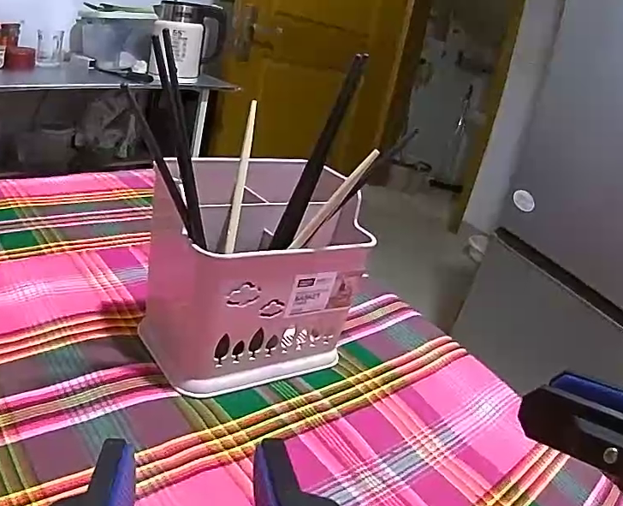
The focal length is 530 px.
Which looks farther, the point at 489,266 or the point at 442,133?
the point at 442,133

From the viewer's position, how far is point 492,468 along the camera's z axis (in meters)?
0.36

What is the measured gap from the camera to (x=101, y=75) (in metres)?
1.37

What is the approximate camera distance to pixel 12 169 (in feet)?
4.76

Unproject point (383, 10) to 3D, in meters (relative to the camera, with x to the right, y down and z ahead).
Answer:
(0.331, -0.981, 1.976)

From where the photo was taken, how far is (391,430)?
0.38 meters

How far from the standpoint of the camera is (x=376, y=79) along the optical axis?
2129 mm

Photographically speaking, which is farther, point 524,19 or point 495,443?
point 524,19

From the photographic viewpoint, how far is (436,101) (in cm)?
394.3

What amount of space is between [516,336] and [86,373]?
1.13m

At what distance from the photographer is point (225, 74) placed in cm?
162.1

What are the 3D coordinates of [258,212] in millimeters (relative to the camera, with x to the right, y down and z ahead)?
(-37, -28, 371)

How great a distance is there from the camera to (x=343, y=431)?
360 mm

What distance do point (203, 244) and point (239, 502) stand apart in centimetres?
15.7

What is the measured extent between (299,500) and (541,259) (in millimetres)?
1233

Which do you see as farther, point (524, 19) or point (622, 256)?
point (524, 19)

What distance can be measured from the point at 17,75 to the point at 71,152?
38.0 centimetres

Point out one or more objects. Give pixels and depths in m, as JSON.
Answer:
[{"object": "basket", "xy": [257, 302], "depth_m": 0.347}]
